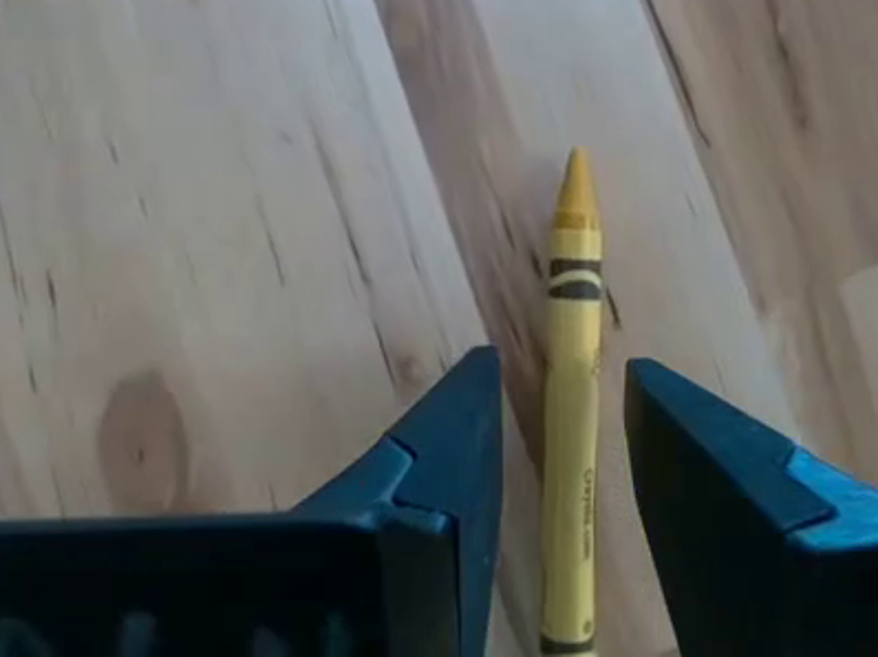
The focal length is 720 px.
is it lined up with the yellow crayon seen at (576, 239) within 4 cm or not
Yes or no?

yes

